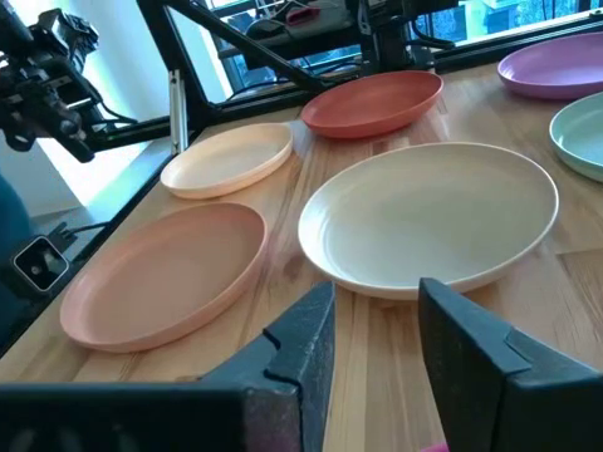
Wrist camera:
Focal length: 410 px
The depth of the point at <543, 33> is 63.5 centimetres.
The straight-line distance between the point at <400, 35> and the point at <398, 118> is 21.7 centimetres.
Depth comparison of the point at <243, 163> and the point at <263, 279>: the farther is the point at <243, 163>.
